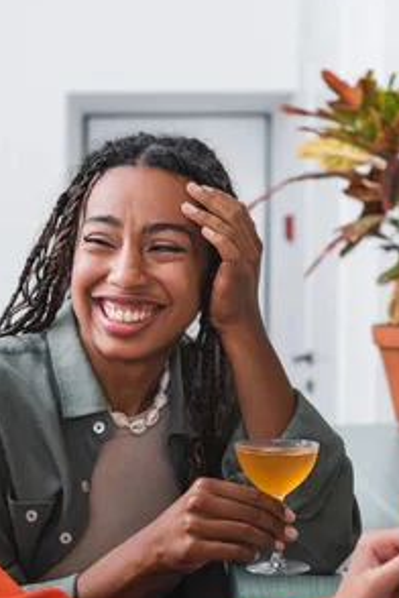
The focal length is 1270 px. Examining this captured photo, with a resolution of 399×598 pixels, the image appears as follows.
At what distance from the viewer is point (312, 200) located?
182 inches

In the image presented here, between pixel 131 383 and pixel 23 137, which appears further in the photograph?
pixel 23 137

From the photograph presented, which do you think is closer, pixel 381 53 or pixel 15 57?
pixel 381 53

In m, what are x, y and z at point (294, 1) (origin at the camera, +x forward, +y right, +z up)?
(5.03, 0.37, 1.16)

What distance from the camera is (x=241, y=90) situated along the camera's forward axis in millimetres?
5074

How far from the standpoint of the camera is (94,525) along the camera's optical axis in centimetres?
168

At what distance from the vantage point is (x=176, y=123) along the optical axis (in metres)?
5.41

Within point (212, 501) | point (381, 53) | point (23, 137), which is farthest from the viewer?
point (23, 137)

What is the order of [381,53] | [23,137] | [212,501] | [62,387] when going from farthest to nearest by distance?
[23,137]
[381,53]
[62,387]
[212,501]

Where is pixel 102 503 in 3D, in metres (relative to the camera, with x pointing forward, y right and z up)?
(1.70, -0.13, -0.27)

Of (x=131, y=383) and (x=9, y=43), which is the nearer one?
(x=131, y=383)

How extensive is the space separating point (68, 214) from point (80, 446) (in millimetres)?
367

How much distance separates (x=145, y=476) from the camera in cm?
174

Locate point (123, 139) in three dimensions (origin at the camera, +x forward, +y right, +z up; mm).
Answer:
(1840, -110, 229)

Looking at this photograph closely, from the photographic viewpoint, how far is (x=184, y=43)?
5.02 m

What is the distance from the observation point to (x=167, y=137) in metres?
1.86

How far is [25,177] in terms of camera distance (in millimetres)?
4977

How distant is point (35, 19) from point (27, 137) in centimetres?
46

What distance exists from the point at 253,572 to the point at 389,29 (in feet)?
6.57

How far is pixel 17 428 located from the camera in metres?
1.64

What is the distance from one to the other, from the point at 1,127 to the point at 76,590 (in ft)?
12.1

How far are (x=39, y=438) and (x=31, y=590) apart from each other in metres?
0.32

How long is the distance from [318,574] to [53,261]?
63 centimetres
